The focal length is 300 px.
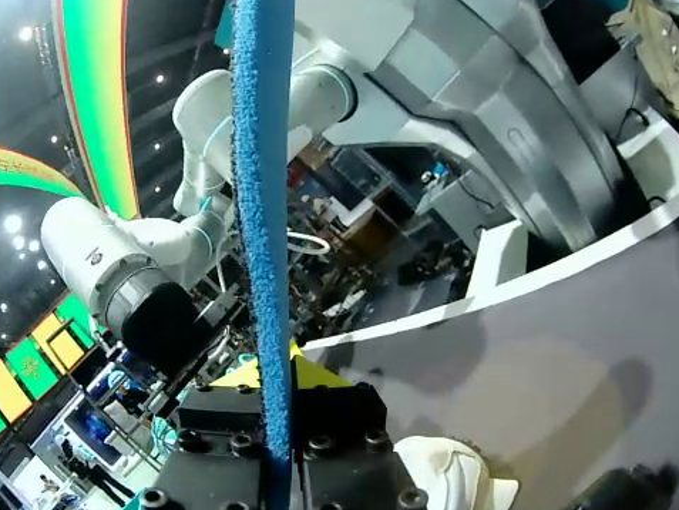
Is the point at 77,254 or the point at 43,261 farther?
the point at 43,261

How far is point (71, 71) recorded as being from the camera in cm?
246.6

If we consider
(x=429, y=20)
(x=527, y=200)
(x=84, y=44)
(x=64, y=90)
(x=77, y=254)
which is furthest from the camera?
(x=64, y=90)

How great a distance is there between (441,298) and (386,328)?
4.593ft

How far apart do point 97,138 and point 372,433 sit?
5915 millimetres

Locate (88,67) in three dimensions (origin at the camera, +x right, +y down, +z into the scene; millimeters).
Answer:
(-3625, -2850, 2652)

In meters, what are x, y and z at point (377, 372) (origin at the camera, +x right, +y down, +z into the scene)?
(0.076, 0.216, 0.528)

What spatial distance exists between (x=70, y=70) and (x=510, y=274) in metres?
5.417

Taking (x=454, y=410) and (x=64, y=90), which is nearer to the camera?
(x=454, y=410)

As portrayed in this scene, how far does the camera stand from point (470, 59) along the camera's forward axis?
34.6 cm

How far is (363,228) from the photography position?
3.830m

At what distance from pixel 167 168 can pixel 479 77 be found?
718.4 cm

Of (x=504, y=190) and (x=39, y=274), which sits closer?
(x=504, y=190)

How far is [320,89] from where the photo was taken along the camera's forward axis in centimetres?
45.9

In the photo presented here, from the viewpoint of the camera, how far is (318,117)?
0.460 metres

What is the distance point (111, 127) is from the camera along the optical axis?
12.503 feet

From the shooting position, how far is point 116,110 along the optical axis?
362.8cm

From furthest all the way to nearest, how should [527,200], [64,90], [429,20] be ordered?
[64,90], [527,200], [429,20]

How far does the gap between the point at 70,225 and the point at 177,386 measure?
8.71 inches

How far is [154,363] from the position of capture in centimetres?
20.2

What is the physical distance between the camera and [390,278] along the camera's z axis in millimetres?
3052

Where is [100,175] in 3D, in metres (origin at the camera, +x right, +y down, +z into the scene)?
(-4.543, -1.527, 4.311)

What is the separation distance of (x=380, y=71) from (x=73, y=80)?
509.7cm
